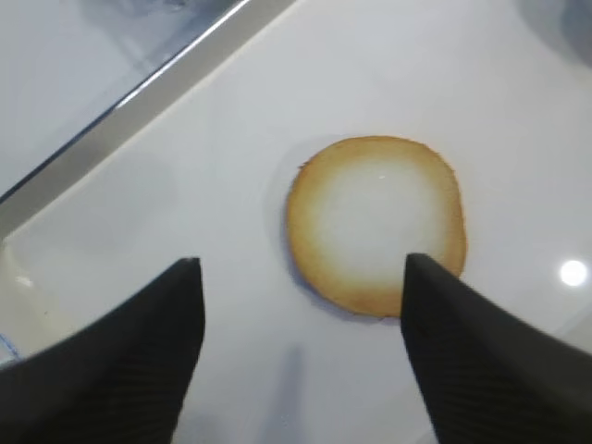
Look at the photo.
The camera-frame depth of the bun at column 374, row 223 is 9.1 inches.
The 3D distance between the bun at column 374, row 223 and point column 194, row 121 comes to 4.4 inches.
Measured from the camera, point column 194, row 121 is 9.7 inches away.
